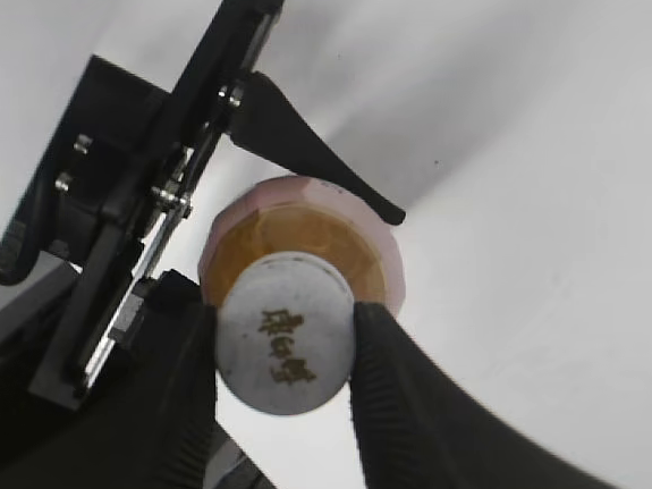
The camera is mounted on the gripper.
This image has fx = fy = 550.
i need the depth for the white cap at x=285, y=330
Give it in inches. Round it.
4in
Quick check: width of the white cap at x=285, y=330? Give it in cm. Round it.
3cm
